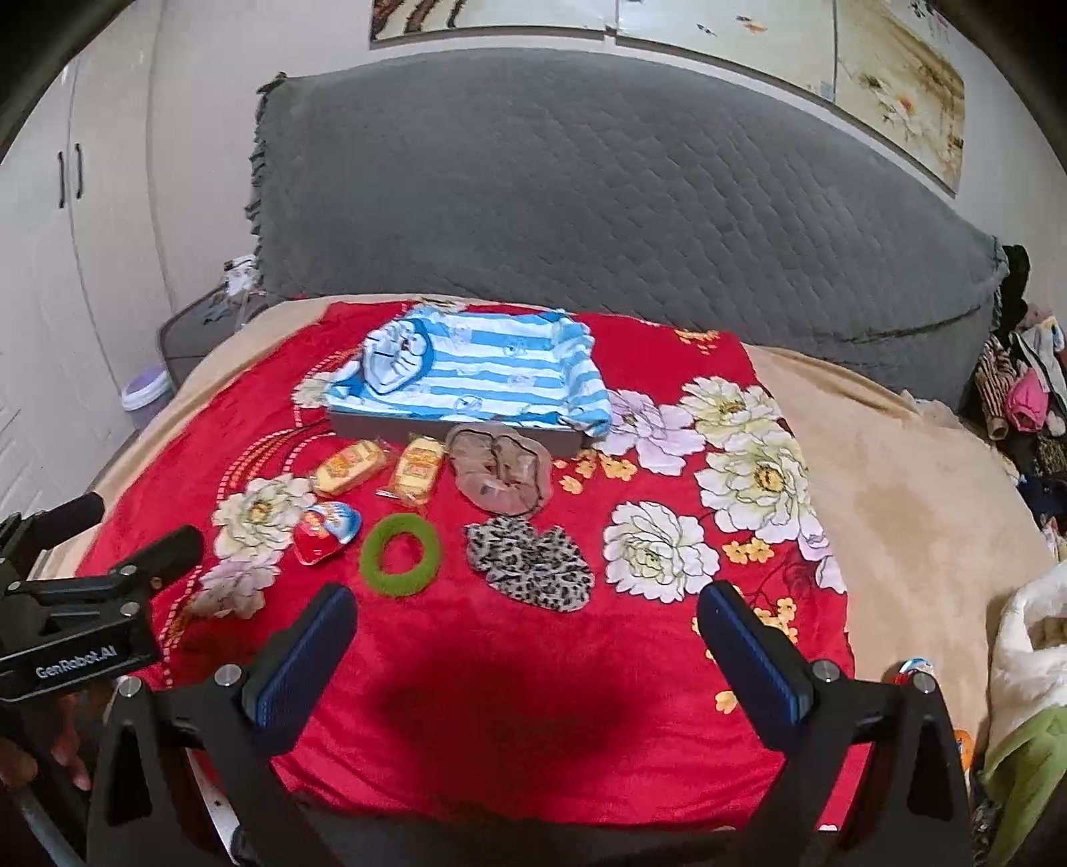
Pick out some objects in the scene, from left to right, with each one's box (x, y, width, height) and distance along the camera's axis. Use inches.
yellow packaged snack: [312, 440, 75, 58]; 16.1 in
green hair tie: [359, 513, 82, 85]; 12.4 in
yellow packaged snack: [378, 437, 67, 70]; 15.5 in
pink sheer scrunchie: [445, 423, 107, 94]; 15.4 in
leopard print scrunchie: [465, 516, 129, 96]; 12.5 in

